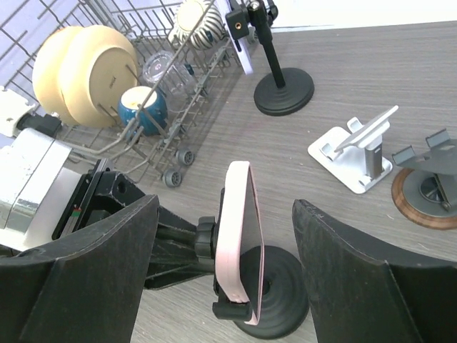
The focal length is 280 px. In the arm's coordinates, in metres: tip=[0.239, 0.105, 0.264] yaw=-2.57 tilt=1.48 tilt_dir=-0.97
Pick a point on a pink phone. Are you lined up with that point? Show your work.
Pink phone: pixel (239, 236)
Where the gripper would land if lowered vertically: (230, 211)
Offset right in the picture ≈ 0.004 m
Offset up in the picture ≈ -0.014 m
Picture right, in the arm's axes = (cos(yaw), sin(yaw)) = (cos(-2.57), sin(-2.57)) = (-0.841, -0.541)
Picture up, in the arm's axes = (-sin(yaw), cos(yaw)) = (0.541, -0.841)
Move = offset right * picture right + offset up * picture up = 0.004 * (-0.841, -0.541) + (-0.014) * (0.541, -0.841) = (-0.011, 0.010) m
Goal = tip + move = (0.239, 0.105) + (-0.011, 0.010) = (0.228, 0.115) m
Length of the move = sqrt((-0.011)^2 + 0.010^2) = 0.015 m
Lined up (within 0.02 m)? 0.015 < 0.02, so yes
